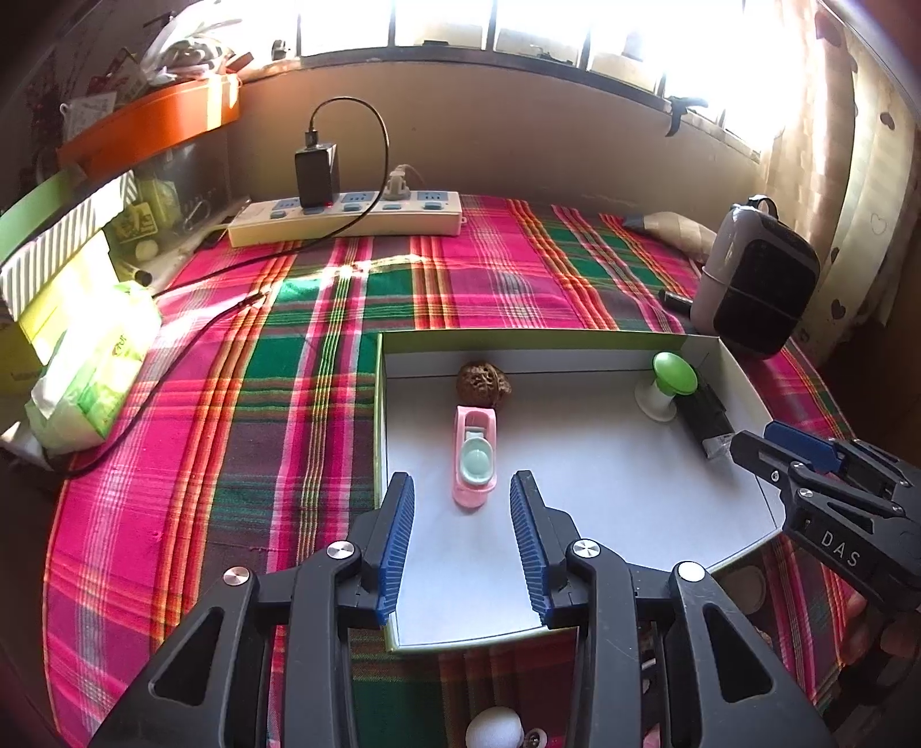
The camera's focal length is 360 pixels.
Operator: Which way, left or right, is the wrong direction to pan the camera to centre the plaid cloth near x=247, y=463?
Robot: right
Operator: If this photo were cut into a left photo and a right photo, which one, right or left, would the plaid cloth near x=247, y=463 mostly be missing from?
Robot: right
